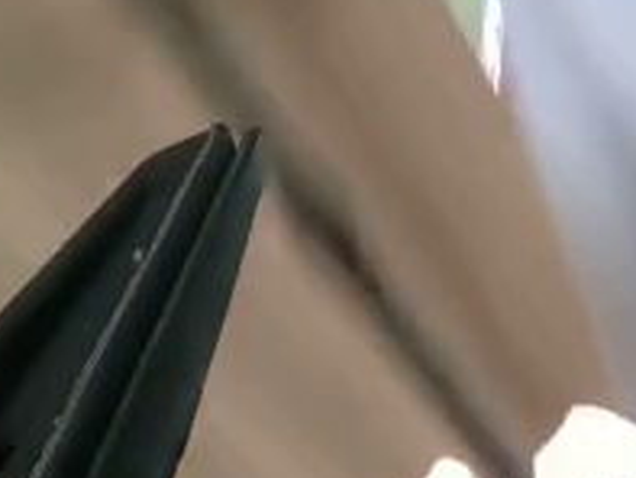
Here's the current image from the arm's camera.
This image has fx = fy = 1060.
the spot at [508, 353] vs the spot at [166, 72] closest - the spot at [166, 72]
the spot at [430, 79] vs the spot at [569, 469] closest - the spot at [430, 79]
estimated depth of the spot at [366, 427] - 121 centimetres
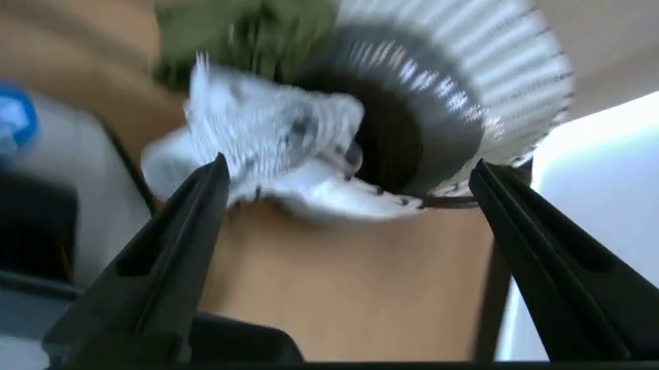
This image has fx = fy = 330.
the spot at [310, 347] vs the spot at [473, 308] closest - the spot at [310, 347]
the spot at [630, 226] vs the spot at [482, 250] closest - the spot at [630, 226]
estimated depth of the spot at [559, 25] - 67 centimetres
